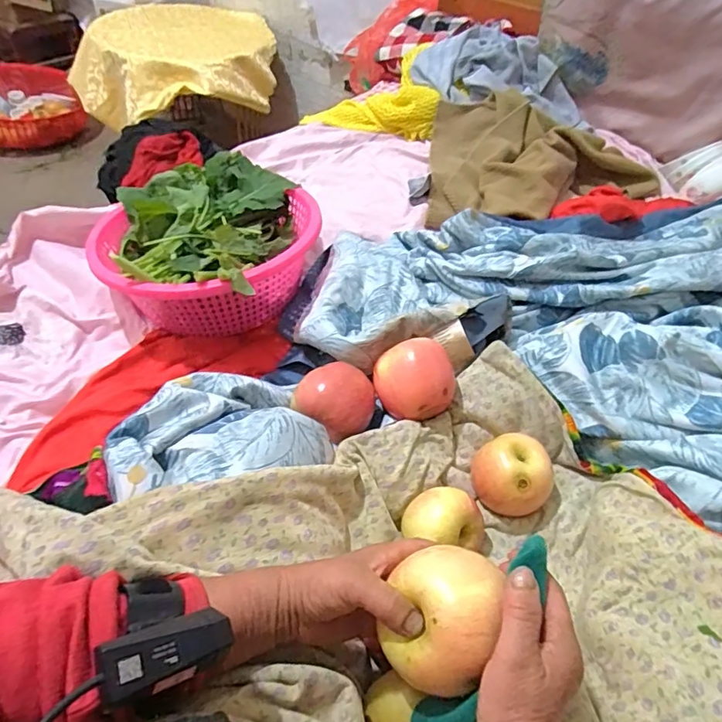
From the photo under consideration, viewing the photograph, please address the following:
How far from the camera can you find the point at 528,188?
99.0cm

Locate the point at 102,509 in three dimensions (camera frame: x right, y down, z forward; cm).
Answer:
(-20.1, 11.6, 40.5)

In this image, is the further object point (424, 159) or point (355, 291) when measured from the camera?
point (424, 159)

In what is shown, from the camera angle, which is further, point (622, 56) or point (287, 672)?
point (622, 56)

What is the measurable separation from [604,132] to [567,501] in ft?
3.245

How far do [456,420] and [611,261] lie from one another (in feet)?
1.211

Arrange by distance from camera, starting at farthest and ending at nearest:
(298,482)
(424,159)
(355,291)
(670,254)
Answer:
(424,159)
(670,254)
(355,291)
(298,482)

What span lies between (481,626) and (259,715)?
0.513ft

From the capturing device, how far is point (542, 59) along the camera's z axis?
1179mm

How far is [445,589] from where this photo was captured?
0.345 m

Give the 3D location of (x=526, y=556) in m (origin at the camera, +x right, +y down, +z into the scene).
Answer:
(0.110, 0.131, 0.346)

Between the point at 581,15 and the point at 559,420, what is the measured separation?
38.41 inches

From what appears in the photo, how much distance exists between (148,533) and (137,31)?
1922 millimetres

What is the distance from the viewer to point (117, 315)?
740 millimetres

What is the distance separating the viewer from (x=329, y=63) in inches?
73.14

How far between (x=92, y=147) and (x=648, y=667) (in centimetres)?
231.2

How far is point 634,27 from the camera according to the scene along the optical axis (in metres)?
1.076

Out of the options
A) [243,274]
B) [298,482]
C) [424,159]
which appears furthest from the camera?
[424,159]

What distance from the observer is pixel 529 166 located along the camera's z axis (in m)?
1.026

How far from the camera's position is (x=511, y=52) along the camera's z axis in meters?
1.174

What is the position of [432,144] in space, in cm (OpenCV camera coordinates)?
(15.8, -47.8, 114.9)

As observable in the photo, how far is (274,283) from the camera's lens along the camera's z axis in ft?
2.261

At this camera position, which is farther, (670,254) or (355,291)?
(670,254)
